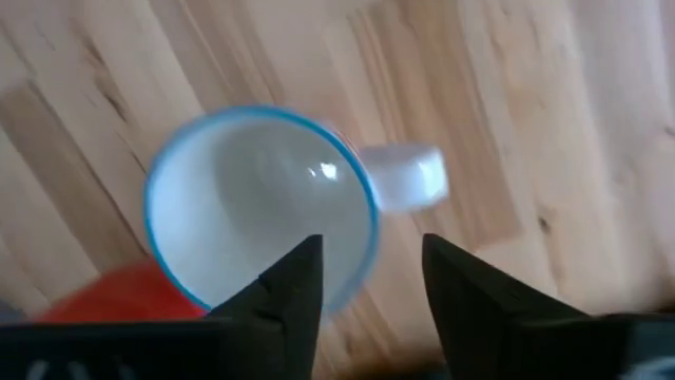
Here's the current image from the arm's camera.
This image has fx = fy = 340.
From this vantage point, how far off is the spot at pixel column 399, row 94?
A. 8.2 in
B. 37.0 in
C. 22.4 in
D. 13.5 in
A
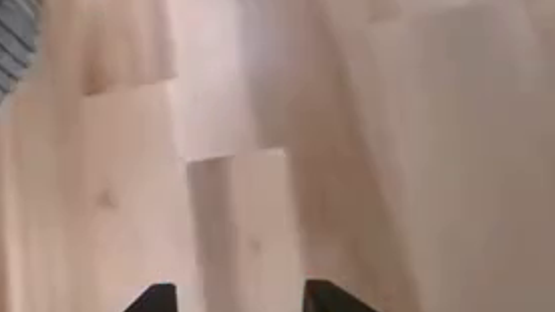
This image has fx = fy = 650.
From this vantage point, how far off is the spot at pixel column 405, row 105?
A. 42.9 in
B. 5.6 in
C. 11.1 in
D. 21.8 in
C
